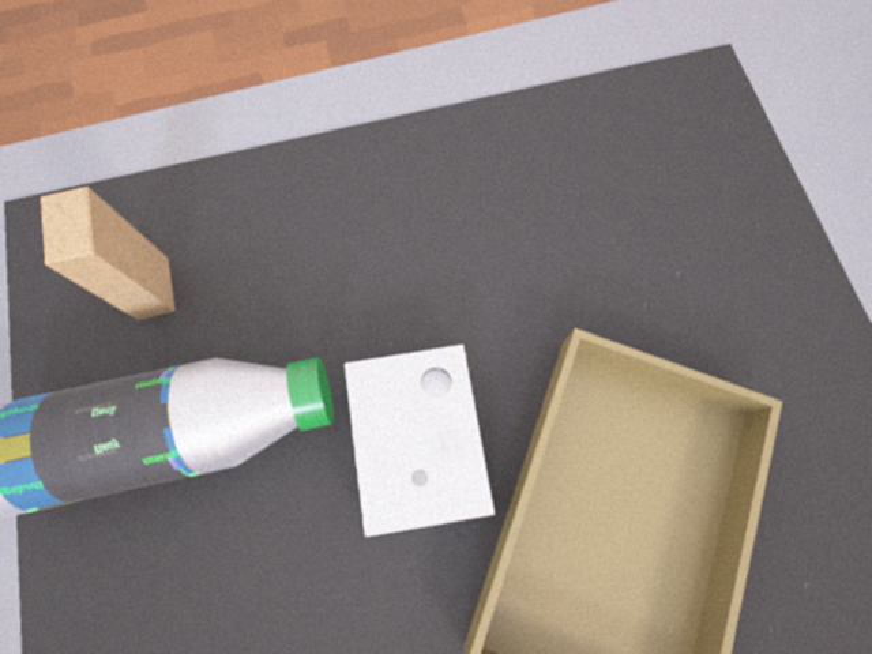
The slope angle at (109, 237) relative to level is 90°.
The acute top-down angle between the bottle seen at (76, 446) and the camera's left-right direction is 12°.
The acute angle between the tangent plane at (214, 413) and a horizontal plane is 23°.
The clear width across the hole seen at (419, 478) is 0.7 cm.
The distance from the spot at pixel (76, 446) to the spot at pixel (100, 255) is 7.5 cm.
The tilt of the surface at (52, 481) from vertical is 45°.
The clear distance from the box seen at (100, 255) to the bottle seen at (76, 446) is 3.7 cm.
